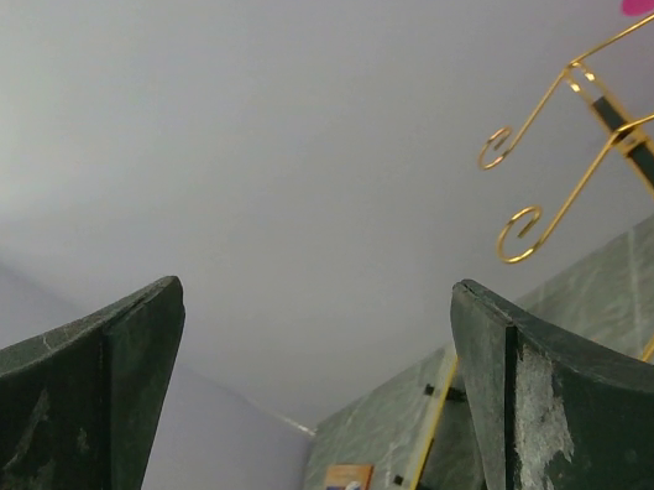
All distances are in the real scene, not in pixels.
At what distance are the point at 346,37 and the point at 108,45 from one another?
31.8 cm

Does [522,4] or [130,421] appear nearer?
[130,421]

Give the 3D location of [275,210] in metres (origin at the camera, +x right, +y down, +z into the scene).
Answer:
(-0.081, -0.053, 0.762)

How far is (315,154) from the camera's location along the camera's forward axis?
2.252ft

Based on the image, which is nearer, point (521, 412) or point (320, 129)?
point (521, 412)

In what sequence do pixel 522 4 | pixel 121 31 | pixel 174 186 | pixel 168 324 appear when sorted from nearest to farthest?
pixel 168 324, pixel 522 4, pixel 121 31, pixel 174 186

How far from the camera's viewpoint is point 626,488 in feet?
0.212

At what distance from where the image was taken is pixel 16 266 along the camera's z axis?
95.8cm

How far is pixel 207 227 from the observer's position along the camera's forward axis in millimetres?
808

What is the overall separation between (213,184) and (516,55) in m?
0.461

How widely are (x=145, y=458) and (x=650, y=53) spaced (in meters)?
0.639

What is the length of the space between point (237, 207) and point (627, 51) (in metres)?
0.560

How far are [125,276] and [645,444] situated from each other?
96.0cm

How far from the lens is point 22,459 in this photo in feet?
0.245

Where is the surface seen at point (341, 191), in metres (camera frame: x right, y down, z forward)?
(0.022, -0.080, 0.719)

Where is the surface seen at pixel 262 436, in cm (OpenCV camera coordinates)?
(-14.0, 41.5, 106.9)

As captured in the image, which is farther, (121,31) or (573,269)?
(573,269)

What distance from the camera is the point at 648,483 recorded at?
0.199ft

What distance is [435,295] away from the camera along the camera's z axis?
2.672 ft

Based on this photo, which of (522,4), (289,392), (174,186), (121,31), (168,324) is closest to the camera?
(168,324)

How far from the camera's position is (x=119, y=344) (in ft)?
0.350

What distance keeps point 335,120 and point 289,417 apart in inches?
29.22

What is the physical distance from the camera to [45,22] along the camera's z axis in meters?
0.629
